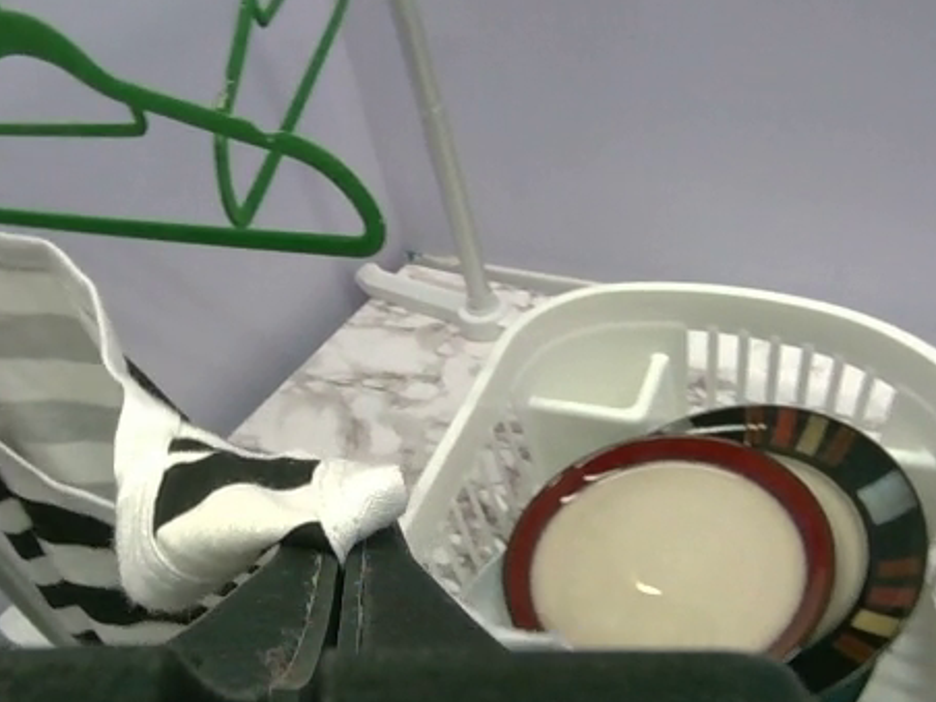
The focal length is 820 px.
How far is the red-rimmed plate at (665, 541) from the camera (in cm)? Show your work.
True span ≈ 19.9 cm
Edges: (511, 536), (834, 552)
Span in pixels = sqrt((834 - 511)^2 + (552 - 536)^2) = 323 px
Depth = focal length * true span / span in pixels = 820 * 19.9 / 323 = 50.5 cm
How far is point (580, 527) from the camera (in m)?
0.565
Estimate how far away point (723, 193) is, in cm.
73.9
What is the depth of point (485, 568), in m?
0.563
